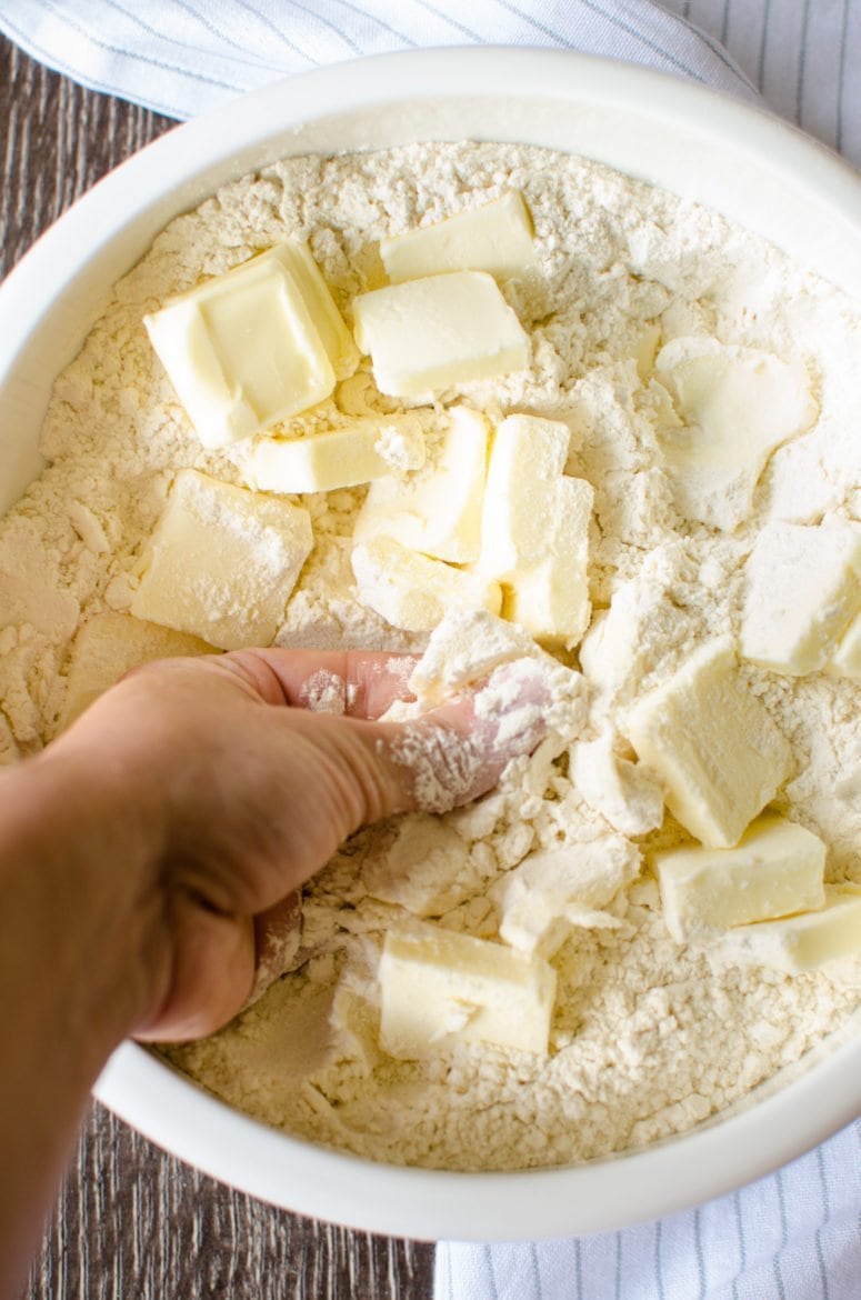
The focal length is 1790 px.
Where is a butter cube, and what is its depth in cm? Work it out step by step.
Location: (711, 745)
Opposite edges: (688, 659), (738, 841)
Span in the image = √((738 - 688)² + (841 - 659)²) = 189 px
True span ≈ 3.6 cm
Depth = focal length × true span / span in the image = 1790 × 3.6 / 189 = 34.1 cm
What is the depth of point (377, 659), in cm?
35.9
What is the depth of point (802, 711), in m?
0.35
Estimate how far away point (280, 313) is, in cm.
34.6
